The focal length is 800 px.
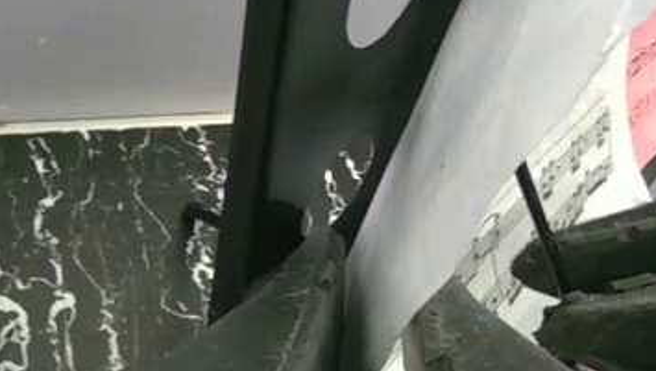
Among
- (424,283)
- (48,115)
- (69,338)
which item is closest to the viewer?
(424,283)

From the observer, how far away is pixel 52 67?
74.9 cm

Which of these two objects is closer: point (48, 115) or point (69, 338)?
point (69, 338)

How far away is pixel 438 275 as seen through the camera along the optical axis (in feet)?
0.374

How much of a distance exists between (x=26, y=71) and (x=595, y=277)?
65.7 centimetres

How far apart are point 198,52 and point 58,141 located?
6.23 inches

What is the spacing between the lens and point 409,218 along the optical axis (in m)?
0.118

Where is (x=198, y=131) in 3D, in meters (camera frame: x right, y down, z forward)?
(-0.134, -0.057, 0.846)

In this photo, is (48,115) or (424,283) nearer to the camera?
(424,283)

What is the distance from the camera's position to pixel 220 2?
29.63 inches

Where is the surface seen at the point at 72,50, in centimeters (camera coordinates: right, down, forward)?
(-23.2, -12.4, 73.9)

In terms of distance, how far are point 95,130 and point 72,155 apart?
39mm

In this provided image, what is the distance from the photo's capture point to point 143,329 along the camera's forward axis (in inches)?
27.87

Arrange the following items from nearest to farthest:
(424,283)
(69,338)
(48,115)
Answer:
(424,283)
(69,338)
(48,115)

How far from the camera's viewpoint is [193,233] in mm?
776

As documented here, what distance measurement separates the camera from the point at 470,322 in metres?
0.096

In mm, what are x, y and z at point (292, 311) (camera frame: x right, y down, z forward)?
(-4, 15, 101)

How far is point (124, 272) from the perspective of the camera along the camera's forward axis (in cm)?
73.1

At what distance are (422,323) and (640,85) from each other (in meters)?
0.255

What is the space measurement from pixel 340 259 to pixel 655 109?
0.255 meters

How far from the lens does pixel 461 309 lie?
101 mm

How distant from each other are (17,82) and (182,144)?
0.549 ft
